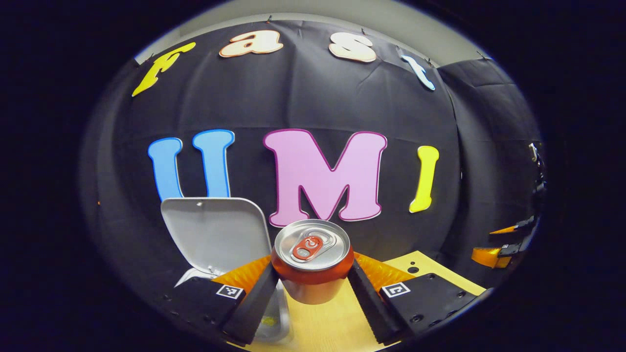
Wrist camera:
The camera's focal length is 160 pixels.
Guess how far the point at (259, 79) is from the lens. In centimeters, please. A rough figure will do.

The depth is 34 centimeters.

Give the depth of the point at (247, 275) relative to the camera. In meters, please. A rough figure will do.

It's roughly 0.09 meters from the lens.

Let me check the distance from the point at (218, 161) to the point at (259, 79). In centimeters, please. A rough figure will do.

That's roughly 30 centimeters.

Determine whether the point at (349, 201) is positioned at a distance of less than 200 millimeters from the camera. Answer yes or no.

No

